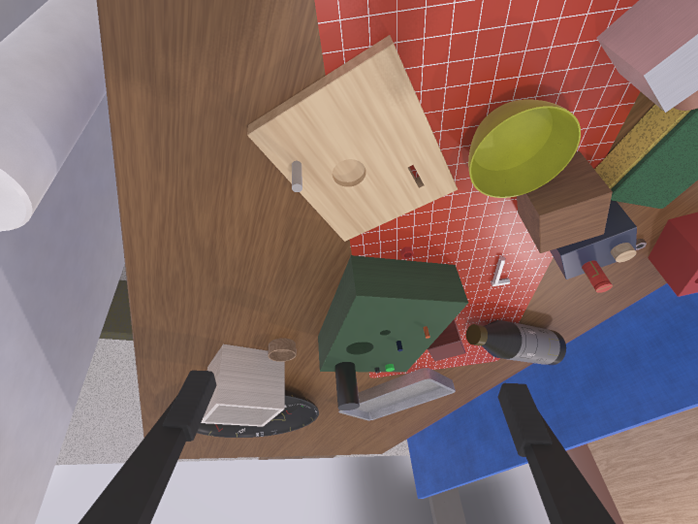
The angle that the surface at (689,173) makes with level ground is 0 deg.
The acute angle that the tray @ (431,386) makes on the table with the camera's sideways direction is 39 deg.
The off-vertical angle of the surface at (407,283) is 0 deg.
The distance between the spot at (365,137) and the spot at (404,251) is 16.0 centimetres.
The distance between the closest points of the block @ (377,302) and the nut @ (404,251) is 1.0 centimetres.
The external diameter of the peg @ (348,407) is 2.8 centimetres.
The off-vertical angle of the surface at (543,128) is 90 deg.
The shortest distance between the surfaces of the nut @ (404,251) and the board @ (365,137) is 6.1 centimetres.
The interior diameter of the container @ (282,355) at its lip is 3.8 centimetres.
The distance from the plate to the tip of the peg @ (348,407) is 5.6 centimetres.
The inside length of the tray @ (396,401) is 20.9 centimetres.
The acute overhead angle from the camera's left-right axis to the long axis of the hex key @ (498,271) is 82 deg.
